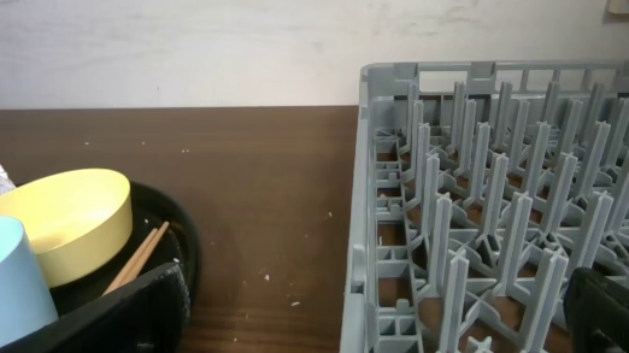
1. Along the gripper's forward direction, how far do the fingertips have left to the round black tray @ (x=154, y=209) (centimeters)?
24.4 centimeters along the approach axis.
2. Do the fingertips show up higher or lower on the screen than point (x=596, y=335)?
The fingertips are higher in the picture.
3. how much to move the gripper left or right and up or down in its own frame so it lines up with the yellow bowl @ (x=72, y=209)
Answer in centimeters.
In the gripper's own frame, pointing the fingers straight at the yellow bowl @ (x=72, y=209) calls for a shift of 28.5 centimeters to the left and 14.1 centimeters down.
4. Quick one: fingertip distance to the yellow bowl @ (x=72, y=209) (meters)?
0.396 meters.
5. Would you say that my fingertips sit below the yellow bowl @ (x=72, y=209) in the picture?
Yes.
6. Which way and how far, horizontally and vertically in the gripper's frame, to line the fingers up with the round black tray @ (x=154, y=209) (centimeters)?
Shift 21.1 centimeters to the left and 14.5 centimeters down.
